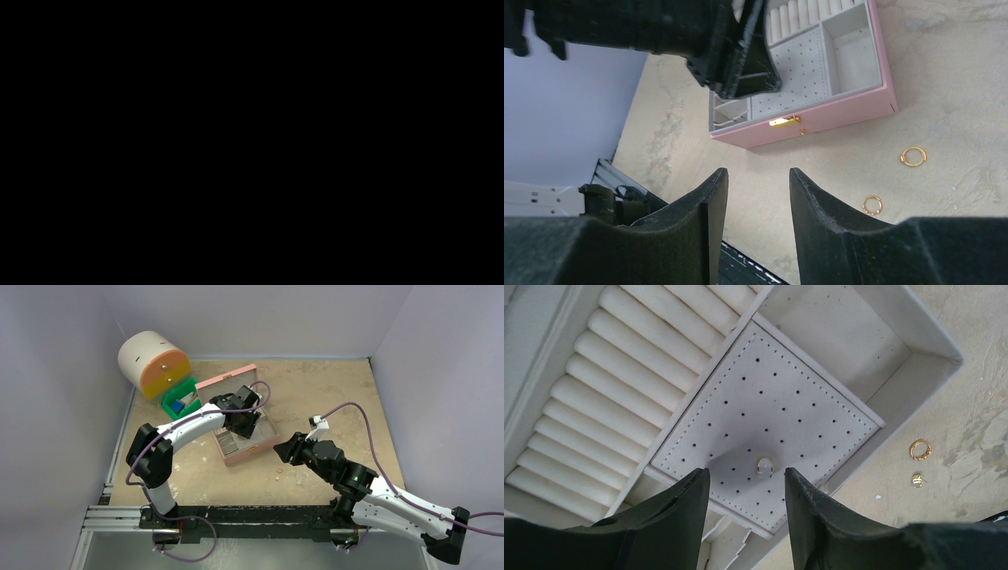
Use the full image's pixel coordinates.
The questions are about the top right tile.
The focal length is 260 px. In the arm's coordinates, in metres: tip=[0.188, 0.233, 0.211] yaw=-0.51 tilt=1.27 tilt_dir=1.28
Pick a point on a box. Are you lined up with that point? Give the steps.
Box: pixel (836, 116)
Spot straight below the gripper: (857, 200)
Error right in the picture ≈ 0.000 m
Error up in the picture ≈ 0.093 m
Picture right, in the arm's axes = (cos(yaw), sin(yaw)) = (cos(-0.51), sin(-0.51)) = (0.873, -0.488)
Picture up, in the arm's axes = (-sin(yaw), cos(yaw)) = (0.488, 0.873)
Move = error right × picture right + error up × picture up = 0.000 × (0.873, -0.488) + 0.093 × (0.488, 0.873) = (0.045, 0.081) m
Goal = tip + move = (0.188, 0.233) + (0.045, 0.081) = (0.233, 0.314) m
Length of the move = √(0.045² + 0.081²) = 0.093 m
Lined up (within 0.02 m)? 0.093 ≥ 0.02, so no
